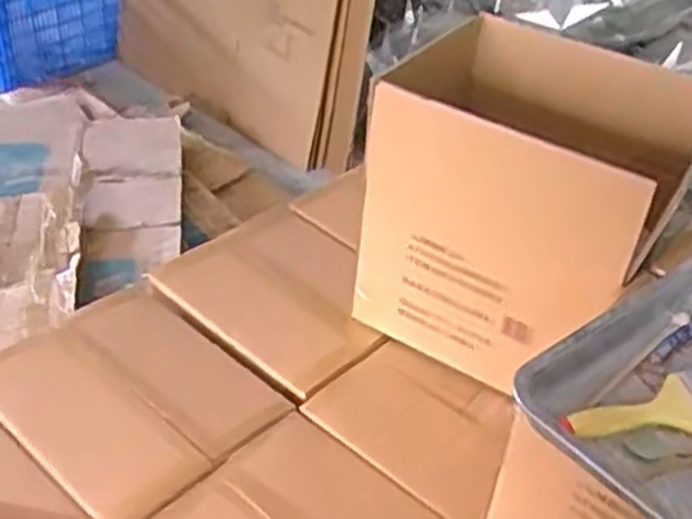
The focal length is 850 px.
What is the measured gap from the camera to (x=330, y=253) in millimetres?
1180

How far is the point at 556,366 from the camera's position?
0.73 m

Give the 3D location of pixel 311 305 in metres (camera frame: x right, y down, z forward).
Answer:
(-0.046, 0.062, 1.145)

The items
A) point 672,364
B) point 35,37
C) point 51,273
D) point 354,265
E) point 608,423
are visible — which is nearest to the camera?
point 608,423

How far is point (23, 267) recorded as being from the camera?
178.4 centimetres

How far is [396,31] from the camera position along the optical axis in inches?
104.23

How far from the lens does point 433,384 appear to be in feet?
3.48

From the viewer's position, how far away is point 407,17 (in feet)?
8.64

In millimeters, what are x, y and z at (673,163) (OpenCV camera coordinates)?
(432, -126, 1121)

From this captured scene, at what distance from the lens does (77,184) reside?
2.04m

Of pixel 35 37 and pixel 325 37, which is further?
pixel 35 37

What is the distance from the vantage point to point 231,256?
1194 mm

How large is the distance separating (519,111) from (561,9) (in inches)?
52.90

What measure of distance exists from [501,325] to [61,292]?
106.5 centimetres

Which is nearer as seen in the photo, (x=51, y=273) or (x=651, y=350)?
(x=651, y=350)

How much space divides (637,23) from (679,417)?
1.96 m

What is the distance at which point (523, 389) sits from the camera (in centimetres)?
69.1

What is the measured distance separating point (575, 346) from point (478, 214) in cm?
24.8

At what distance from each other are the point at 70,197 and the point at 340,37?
3.195ft

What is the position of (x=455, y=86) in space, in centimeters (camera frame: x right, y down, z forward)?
(13.9, -22.0, 107.8)

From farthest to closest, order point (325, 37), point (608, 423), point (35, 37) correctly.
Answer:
1. point (35, 37)
2. point (325, 37)
3. point (608, 423)

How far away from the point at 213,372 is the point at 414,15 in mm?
1855

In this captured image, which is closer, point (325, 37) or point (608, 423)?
point (608, 423)
